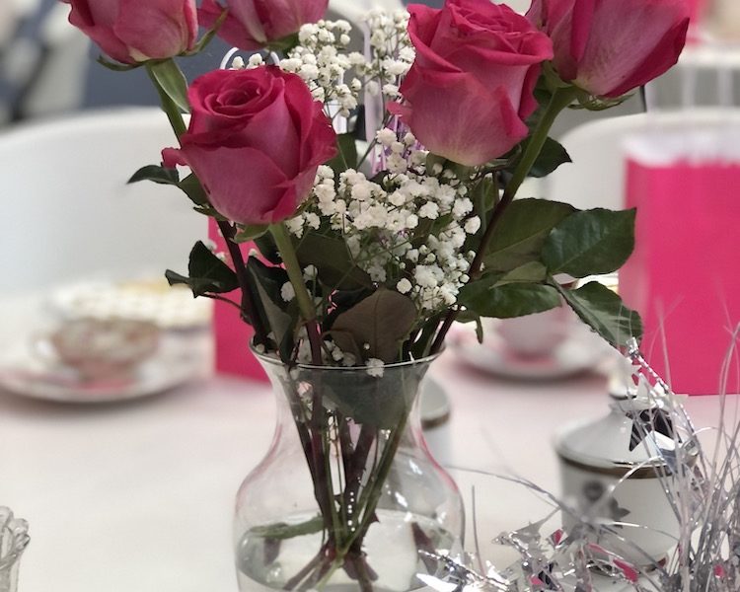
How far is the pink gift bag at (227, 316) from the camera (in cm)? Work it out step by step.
Edge pixels: (214, 220), (230, 376)
True span ≈ 16.2 cm
Span in pixels = √((230 - 214)² + (376 - 220)²) = 157 px
Focal length ≈ 1050 px
Distance from the camera = focal length × true span / span in pixels = 1050 × 16.2 / 157 = 108.3 cm
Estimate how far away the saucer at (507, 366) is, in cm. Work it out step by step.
Edge pixels: (447, 345), (614, 355)
True span ≈ 17.4 cm
Span in pixels = √((614 - 447)² + (355 - 345)²) = 167 px
Distance from the camera = focal length × true span / span in pixels = 1050 × 17.4 / 167 = 109.4 cm
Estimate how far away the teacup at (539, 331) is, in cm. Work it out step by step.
Edge pixels: (497, 334), (574, 315)
True span ≈ 8.2 cm
Span in pixels = √((574 - 497)² + (334 - 315)²) = 79 px
Distance from the camera = focal length × true span / span in pixels = 1050 × 8.2 / 79 = 109.0 cm
